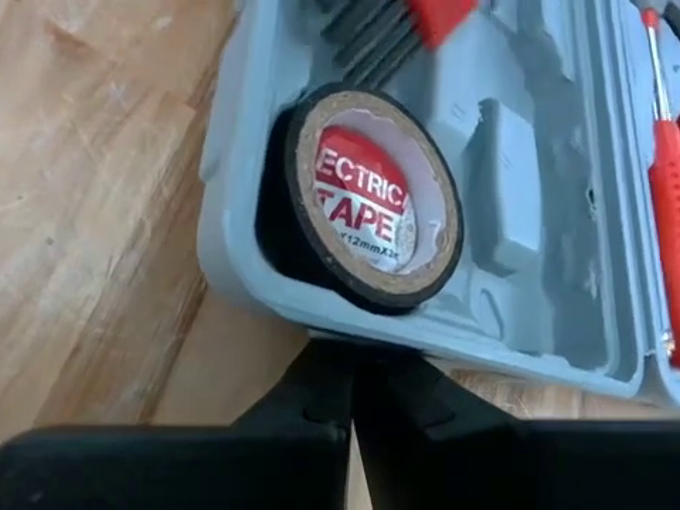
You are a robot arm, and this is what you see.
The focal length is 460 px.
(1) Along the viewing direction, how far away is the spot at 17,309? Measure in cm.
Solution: It's about 7.7 cm away.
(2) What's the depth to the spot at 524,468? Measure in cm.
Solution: About 3.7 cm from the camera.
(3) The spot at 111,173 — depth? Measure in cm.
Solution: Its depth is about 9.0 cm.
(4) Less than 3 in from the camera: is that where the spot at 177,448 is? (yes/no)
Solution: Yes
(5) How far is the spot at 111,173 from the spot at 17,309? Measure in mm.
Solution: Roughly 31 mm.
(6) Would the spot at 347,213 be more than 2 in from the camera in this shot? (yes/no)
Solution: Yes
